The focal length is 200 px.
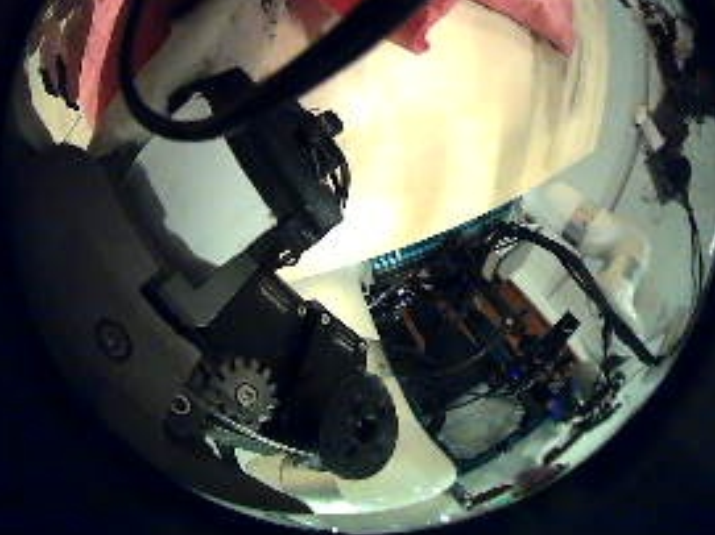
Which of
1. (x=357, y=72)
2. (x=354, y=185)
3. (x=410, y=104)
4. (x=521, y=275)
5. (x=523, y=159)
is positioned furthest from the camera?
(x=521, y=275)

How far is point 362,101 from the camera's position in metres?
0.10

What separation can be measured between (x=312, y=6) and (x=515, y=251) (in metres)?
1.32

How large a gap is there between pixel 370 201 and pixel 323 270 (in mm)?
97

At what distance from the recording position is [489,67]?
0.292 feet

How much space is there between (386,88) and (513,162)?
8.16 inches

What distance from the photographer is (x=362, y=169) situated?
143 millimetres

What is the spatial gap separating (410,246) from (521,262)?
4.575ft

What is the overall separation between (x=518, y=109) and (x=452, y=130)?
0.11 meters

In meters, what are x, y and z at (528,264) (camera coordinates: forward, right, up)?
(1.307, 1.295, -0.128)

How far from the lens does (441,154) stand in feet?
0.49

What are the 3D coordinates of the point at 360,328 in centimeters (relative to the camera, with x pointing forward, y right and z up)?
(22.1, 0.2, -6.4)

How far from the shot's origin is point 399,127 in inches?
4.77

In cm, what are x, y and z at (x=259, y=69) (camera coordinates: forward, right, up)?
(6.8, -6.2, 10.5)

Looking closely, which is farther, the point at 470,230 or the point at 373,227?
the point at 470,230

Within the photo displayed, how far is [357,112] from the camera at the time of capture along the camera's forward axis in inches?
4.11

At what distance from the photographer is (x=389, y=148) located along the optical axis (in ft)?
0.44

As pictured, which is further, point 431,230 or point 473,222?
point 473,222

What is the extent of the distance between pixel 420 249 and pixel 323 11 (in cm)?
33.4

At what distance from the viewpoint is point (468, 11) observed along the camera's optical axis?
4.8 cm

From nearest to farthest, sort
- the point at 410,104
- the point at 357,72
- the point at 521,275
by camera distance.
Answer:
the point at 357,72
the point at 410,104
the point at 521,275

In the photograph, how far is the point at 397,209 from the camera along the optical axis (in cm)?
18.7
